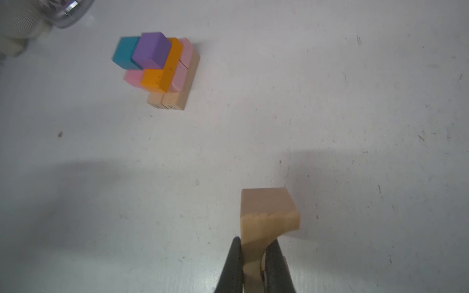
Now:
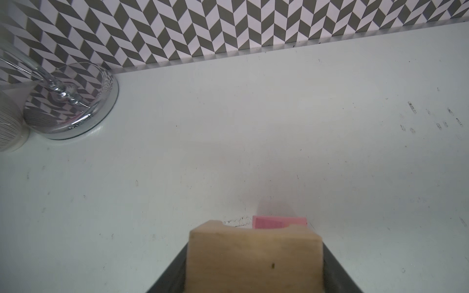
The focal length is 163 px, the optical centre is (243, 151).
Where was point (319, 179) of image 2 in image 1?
[217, 25]
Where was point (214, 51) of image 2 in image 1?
out of view
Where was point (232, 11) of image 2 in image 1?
out of view
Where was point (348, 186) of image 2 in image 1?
[240, 27]
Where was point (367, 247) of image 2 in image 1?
[237, 74]
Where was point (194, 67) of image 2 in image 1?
out of view
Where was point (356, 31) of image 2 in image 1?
out of view
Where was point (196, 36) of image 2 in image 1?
out of view
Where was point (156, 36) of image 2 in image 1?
out of view
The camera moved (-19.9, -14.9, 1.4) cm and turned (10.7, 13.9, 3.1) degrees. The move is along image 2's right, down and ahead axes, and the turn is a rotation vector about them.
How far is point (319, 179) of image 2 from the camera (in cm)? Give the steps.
Same point in image 1: (217, 25)
Lens distortion: small, but non-square pixels can throw off triangulation
Depth by eye ≈ 21.7 cm
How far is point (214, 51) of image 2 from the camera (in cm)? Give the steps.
Same point in image 1: out of view, so can't triangulate
Depth by eye ≈ 32.3 cm
